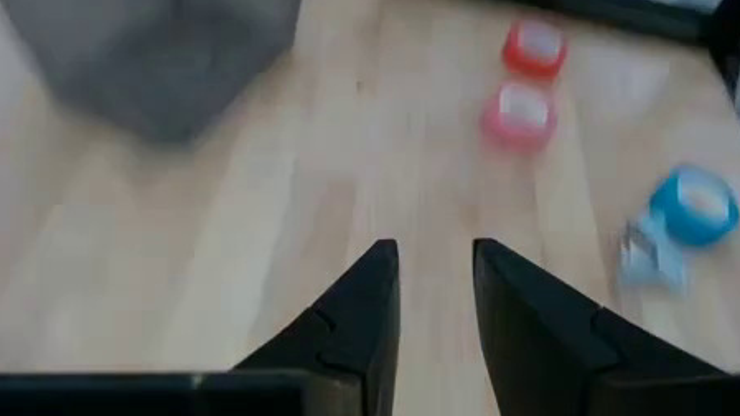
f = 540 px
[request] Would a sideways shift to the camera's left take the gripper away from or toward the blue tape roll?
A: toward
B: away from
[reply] B
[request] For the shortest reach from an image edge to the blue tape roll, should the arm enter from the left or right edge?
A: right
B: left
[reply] A
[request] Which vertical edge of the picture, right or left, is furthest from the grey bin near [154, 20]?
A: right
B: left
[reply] A
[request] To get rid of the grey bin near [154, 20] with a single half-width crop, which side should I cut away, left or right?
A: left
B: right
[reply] A
